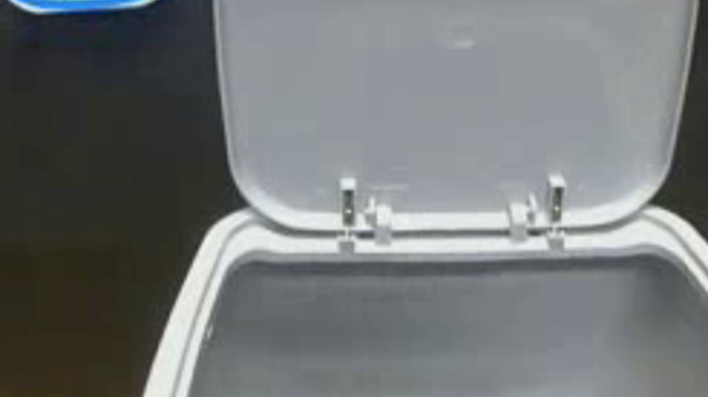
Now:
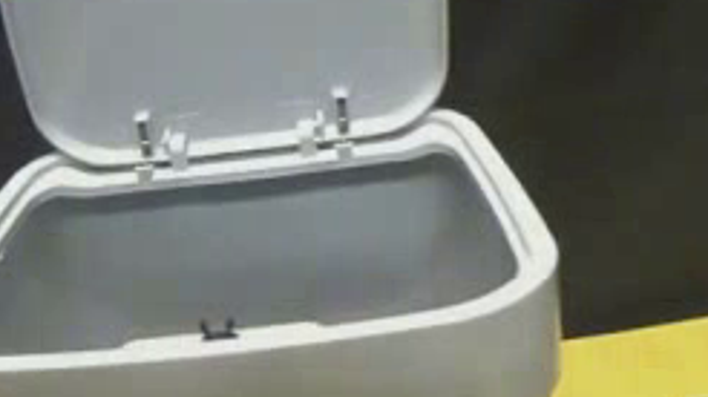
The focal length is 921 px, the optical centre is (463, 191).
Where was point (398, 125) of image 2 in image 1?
[611, 218]
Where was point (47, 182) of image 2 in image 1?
[244, 242]
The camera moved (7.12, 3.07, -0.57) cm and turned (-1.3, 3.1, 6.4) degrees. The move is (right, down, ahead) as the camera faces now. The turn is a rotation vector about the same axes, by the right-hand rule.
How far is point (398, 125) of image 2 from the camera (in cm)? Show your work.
Same point in image 1: (611, 218)
Lens distortion: too large to triangulate
Estimated depth ≈ 40.2 cm
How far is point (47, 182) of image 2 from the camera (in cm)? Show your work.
Same point in image 1: (244, 242)
Lens distortion: too large to triangulate
Estimated depth ≈ 36.9 cm
